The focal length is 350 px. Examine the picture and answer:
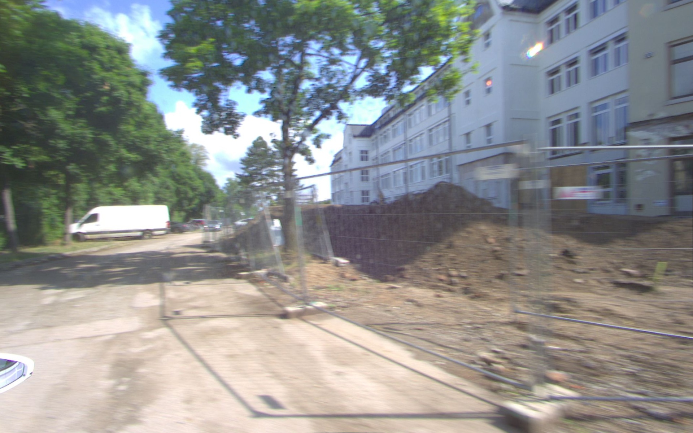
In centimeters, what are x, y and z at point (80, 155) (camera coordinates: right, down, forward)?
(-1242, -303, 1653)

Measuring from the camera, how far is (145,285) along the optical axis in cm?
797

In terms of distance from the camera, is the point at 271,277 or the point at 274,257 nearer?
the point at 271,277

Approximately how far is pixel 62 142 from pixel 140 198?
22.4 metres

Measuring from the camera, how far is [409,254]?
8326mm

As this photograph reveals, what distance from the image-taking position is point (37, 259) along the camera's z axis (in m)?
13.1

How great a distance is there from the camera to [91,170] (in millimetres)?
17420

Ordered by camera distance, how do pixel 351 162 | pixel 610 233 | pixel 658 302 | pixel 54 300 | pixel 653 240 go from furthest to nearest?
pixel 351 162
pixel 610 233
pixel 653 240
pixel 54 300
pixel 658 302

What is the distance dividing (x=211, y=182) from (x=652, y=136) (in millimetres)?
74888

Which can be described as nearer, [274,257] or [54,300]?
[54,300]

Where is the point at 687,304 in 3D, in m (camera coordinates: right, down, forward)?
(5.40, 1.24, 5.62)

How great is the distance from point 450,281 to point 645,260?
15.3 feet

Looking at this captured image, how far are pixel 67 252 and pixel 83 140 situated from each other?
4695mm

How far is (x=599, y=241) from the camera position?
8660 mm

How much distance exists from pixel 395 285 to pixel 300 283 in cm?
202

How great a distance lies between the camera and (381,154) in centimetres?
6661

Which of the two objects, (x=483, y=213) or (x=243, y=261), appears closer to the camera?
(x=483, y=213)

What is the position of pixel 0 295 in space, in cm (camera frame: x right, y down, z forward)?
(-694, 139, 711)

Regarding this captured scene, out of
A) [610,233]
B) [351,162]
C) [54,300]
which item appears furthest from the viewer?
[351,162]

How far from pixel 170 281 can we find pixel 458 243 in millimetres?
6789

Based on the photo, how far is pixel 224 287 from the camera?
7.57 m

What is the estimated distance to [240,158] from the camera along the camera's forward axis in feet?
242

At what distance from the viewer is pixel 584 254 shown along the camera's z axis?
26.8 ft
